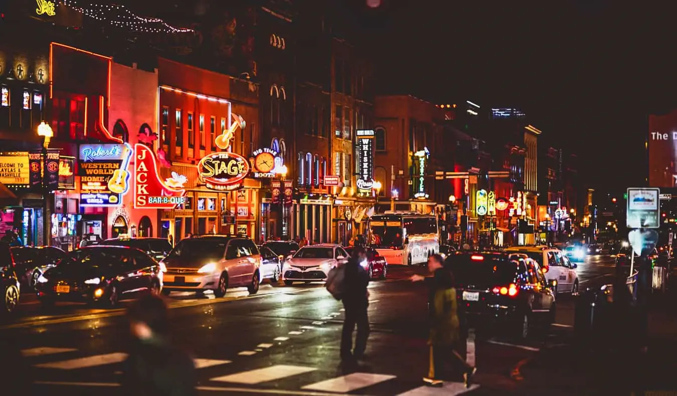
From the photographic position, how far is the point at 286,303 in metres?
29.0

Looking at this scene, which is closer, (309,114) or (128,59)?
(128,59)

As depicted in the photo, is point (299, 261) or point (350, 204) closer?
point (299, 261)

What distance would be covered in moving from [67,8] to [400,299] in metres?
20.5

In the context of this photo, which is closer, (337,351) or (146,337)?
(146,337)

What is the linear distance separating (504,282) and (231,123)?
38.9 m

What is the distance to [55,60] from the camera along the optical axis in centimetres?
4300

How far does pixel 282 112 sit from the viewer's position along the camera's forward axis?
218 ft

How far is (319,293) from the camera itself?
109ft

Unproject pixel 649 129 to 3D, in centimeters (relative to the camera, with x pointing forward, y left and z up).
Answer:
(3155, -928, 204)

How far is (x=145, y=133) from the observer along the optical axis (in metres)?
48.4

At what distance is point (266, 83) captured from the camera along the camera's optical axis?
6400cm

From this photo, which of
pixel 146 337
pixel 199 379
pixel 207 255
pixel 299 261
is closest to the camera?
pixel 146 337

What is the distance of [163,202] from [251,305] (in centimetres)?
1986

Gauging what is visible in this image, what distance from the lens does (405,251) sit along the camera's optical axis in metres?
58.0

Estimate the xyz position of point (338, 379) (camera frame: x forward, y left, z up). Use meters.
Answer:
(15.05, 0.00, -2.59)

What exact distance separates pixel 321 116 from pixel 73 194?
104 feet

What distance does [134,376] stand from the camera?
813cm

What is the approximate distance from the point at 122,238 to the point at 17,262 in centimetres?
830

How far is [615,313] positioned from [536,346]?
16.6 feet

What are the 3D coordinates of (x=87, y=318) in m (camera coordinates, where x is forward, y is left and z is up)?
(23.62, 5.61, -2.68)

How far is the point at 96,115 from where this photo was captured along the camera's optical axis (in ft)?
149

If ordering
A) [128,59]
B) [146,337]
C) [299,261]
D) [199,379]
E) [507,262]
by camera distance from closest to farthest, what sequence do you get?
1. [146,337]
2. [199,379]
3. [507,262]
4. [299,261]
5. [128,59]
